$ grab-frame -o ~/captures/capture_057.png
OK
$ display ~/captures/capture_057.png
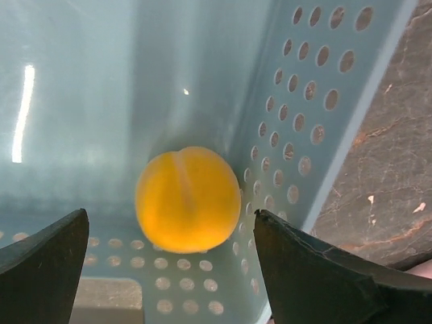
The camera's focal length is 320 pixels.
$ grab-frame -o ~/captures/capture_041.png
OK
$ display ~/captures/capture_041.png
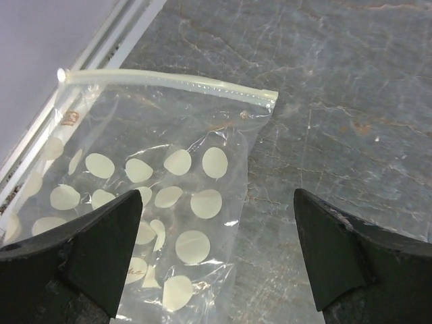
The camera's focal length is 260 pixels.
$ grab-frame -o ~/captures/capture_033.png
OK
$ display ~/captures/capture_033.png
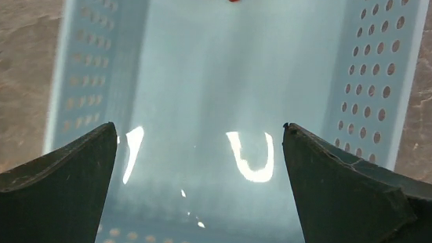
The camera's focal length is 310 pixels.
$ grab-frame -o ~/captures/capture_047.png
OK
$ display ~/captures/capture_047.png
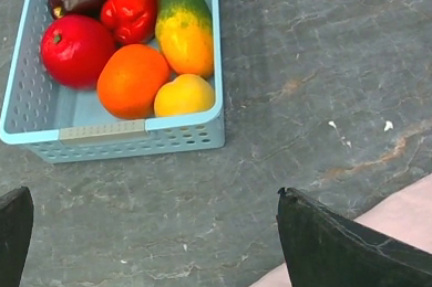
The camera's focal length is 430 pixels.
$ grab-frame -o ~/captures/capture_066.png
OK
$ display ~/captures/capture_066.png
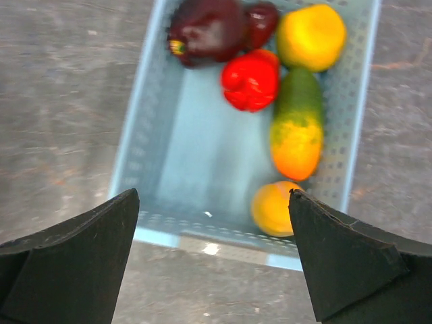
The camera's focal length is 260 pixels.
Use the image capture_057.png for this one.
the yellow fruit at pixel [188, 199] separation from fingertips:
1.4 cm
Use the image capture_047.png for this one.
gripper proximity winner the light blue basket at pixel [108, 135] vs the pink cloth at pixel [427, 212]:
The light blue basket
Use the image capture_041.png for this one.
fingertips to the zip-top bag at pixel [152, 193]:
16.2 cm
